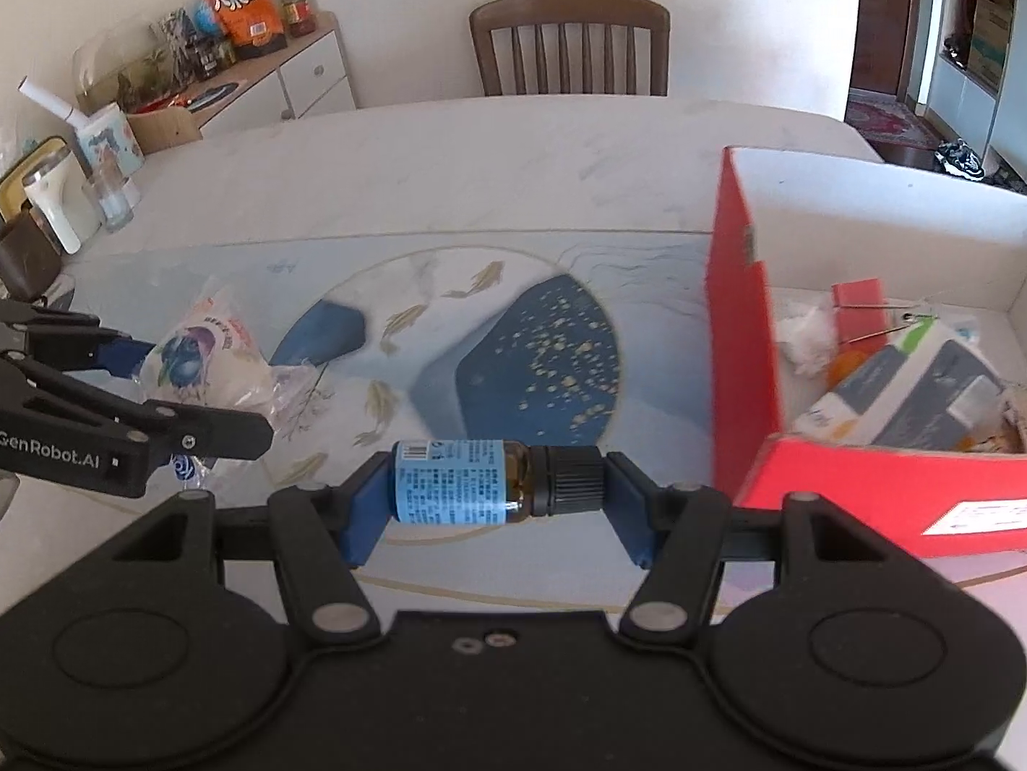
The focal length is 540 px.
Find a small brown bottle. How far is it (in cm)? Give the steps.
Location: (442, 481)
Edge pixels: (497, 440), (497, 524)
Span in the image = 524 - 440 = 84 px
Real span ≈ 2.1 cm
Depth = focal length * real span / span in the image = 540 * 2.1 / 84 = 13.5 cm
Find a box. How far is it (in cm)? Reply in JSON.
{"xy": [800, 223], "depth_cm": 30.7}
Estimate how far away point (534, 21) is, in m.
1.057
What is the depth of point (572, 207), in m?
0.451
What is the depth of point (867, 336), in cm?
27.5
